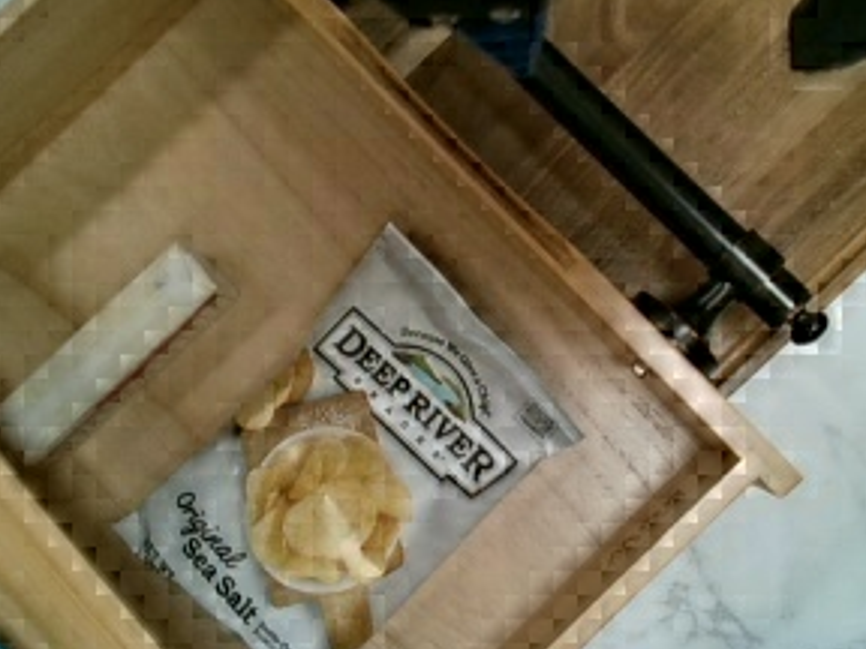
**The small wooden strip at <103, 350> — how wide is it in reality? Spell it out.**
thirty-one millimetres

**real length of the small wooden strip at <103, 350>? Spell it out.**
one hundred sixteen millimetres

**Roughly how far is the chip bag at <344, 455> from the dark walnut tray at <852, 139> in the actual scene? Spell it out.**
two hundred eighty-three millimetres

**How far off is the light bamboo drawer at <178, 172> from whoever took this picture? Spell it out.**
four hundred sixty-five millimetres

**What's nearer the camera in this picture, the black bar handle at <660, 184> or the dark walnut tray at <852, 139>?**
the black bar handle

